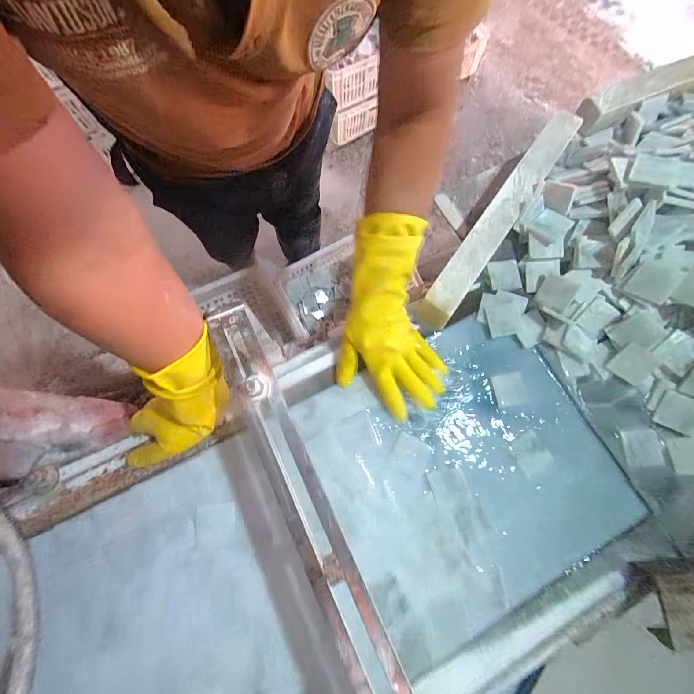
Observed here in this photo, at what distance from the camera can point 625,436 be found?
18.08 inches

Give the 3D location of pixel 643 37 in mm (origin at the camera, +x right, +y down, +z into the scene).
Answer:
(1124, -1176, 1184)

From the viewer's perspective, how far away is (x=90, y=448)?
0.757 m

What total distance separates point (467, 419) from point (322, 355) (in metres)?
0.247

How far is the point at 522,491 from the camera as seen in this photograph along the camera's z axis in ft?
1.469

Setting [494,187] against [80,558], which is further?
[494,187]

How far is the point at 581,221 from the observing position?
481mm

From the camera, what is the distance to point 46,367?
4.226 ft

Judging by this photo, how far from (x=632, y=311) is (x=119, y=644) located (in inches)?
32.23

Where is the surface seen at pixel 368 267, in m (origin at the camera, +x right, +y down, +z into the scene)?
(0.029, -0.104, 0.410)

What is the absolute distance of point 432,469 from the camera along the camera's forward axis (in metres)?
0.451

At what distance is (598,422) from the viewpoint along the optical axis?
1.548 feet

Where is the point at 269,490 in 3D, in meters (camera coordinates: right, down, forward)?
(-0.106, 0.195, 0.425)

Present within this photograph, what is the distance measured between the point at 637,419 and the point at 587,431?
2.75 inches

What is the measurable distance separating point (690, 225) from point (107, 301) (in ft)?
2.272

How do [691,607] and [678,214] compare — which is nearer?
[691,607]

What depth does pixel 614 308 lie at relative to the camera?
1.579 feet

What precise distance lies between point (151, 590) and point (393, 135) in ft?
2.038

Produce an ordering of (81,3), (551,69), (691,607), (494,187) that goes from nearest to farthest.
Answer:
1. (81,3)
2. (691,607)
3. (494,187)
4. (551,69)

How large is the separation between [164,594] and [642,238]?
2.638 ft

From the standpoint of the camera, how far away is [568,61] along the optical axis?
4.222 ft

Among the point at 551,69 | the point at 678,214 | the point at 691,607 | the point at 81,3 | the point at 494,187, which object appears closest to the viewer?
the point at 81,3
